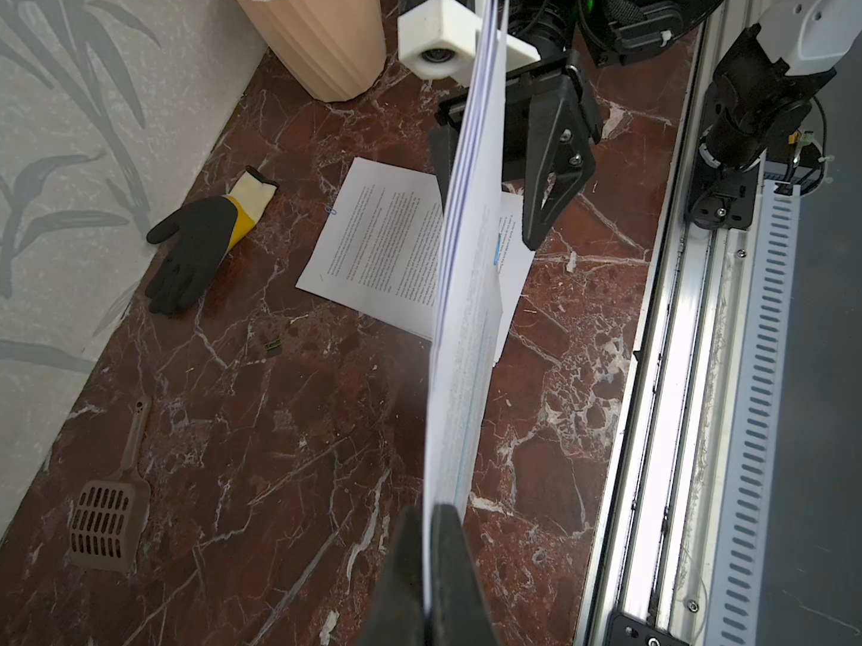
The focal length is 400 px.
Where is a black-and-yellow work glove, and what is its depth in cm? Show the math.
Location: (213, 223)
Endpoints: (149, 297), (248, 166)
Span in pixels = sqrt((248 - 149)**2 + (297 - 166)**2) = 164 px
Physical span ~ 23.8 cm
Distance from the camera = focal length * physical span / span in pixels = 400 * 23.8 / 164 = 58.0 cm
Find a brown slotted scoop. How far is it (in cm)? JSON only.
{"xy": [110, 515], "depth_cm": 49.1}
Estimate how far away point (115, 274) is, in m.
0.61
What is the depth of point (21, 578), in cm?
51.1
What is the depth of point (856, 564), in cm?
36.5
